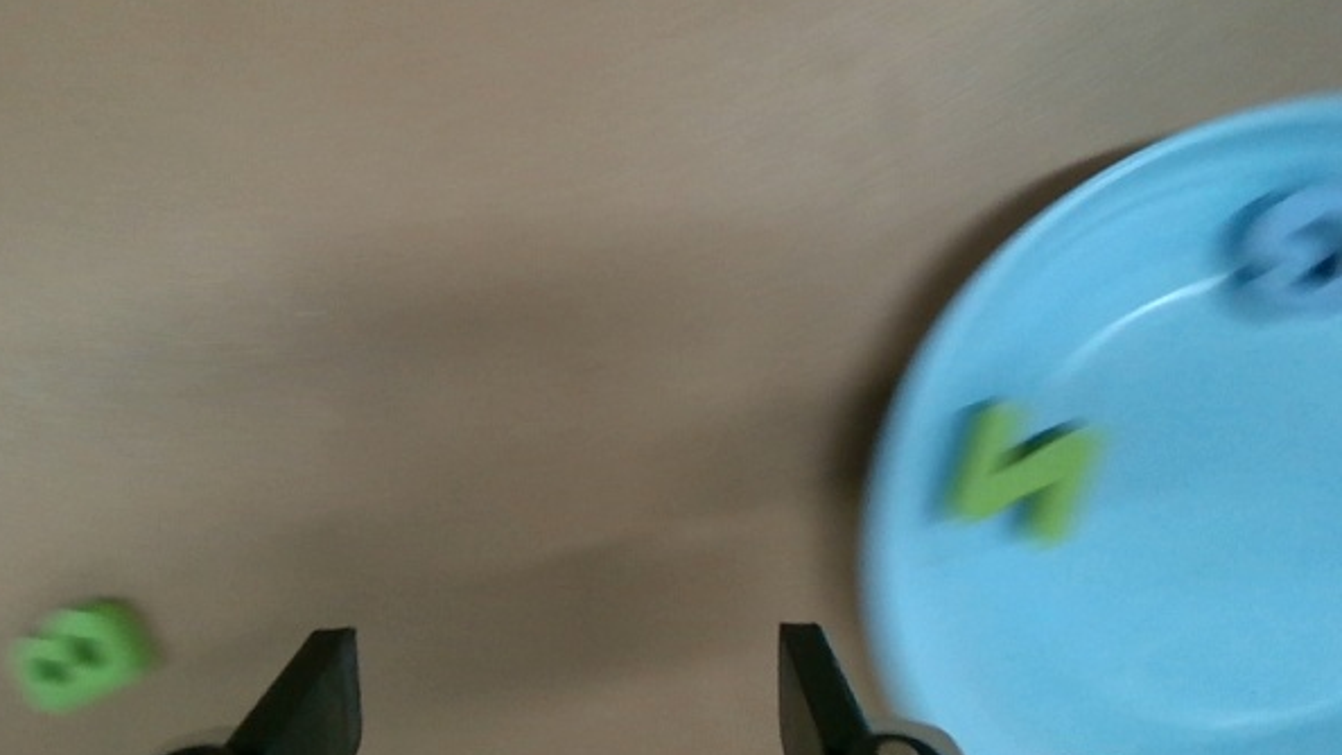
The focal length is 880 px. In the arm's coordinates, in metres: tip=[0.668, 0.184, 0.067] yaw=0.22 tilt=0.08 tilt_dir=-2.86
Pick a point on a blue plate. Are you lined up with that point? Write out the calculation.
Blue plate: pixel (1164, 647)
Where the gripper would land: (602, 529)
Offset right in the picture ≈ 0.145 m
Offset up in the picture ≈ -0.029 m
Picture right, in the arm's axes = (cos(yaw), sin(yaw)) = (cos(0.22), sin(0.22)) = (0.976, 0.218)
Picture up, in the arm's axes = (-sin(yaw), cos(yaw)) = (-0.218, 0.976)
Move = offset right × picture right + offset up × picture up = 0.145 × (0.976, 0.218) + (-0.029) × (-0.218, 0.976) = (0.148, 0.003) m
Target = tip + move = (0.668, 0.184) + (0.148, 0.003) = (0.816, 0.187) m
Distance to move = √(0.148² + 0.003²) = 0.148 m
Lined up (within 0.02 m)? 0.148 ≥ 0.02, so no
